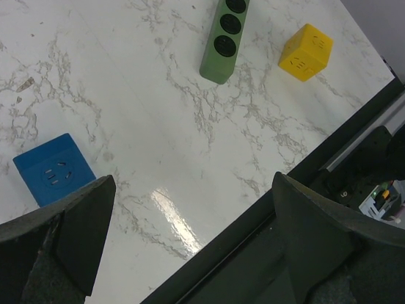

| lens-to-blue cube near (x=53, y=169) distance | 28.4 cm. |
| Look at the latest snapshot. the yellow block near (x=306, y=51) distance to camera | 45.7 cm. |
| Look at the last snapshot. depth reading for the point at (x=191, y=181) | 39.7 cm. |
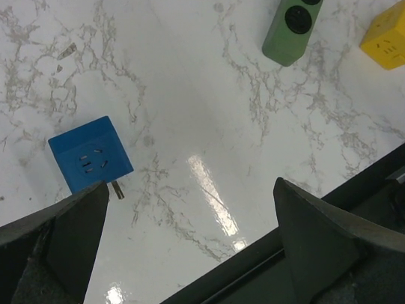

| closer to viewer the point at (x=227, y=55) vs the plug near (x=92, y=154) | The plug near (x=92, y=154). |
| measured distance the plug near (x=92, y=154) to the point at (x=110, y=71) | 11.7 cm. |
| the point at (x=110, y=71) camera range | 33.3 cm. |
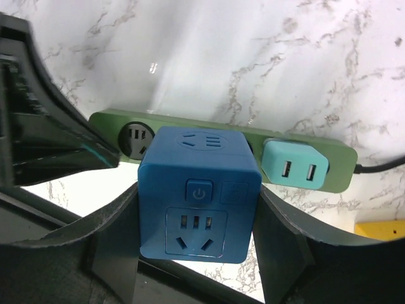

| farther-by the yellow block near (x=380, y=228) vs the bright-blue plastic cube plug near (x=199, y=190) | 13.2 cm. |
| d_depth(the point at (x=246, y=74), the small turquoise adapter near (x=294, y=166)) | 5.8 cm. |
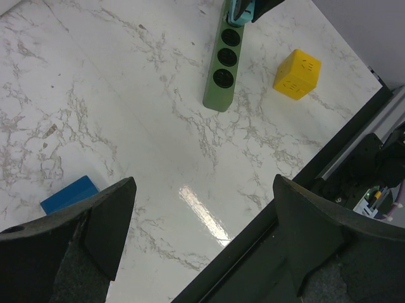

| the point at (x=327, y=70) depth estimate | 54.3 cm. |
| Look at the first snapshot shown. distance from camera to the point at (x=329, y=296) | 8.9 cm. |
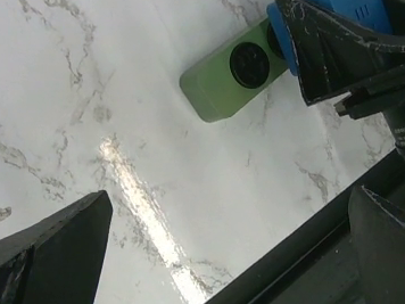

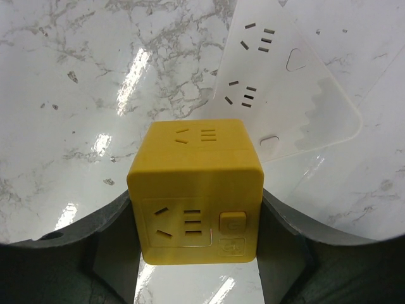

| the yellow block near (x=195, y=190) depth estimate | 10.7 cm. |
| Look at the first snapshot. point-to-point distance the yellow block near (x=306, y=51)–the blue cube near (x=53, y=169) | 40.1 cm. |
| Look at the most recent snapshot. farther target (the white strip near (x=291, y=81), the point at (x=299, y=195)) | The point at (x=299, y=195). |
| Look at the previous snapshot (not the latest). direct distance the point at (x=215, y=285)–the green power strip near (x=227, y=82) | 16.2 cm. |
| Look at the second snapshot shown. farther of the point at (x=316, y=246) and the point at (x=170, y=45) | The point at (x=170, y=45). |
